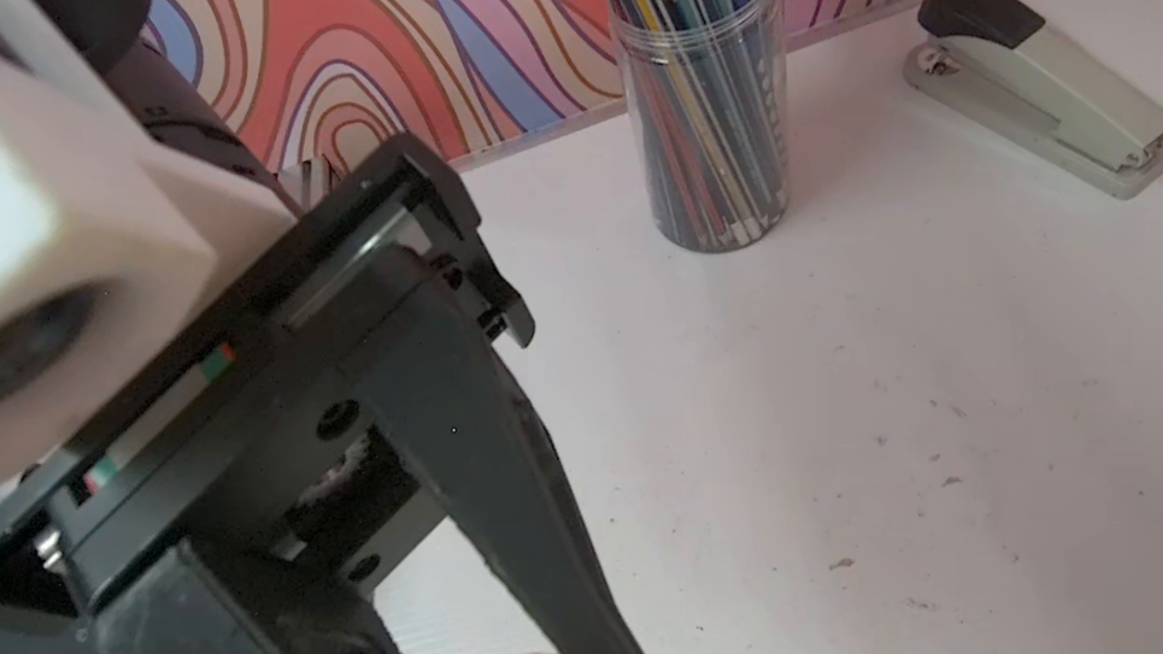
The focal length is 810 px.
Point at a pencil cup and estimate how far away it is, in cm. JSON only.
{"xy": [706, 74], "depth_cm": 39.6}
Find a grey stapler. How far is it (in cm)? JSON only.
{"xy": [996, 64], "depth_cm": 45.0}
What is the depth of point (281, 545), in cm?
15.7
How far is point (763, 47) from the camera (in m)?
0.400
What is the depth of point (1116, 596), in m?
0.334
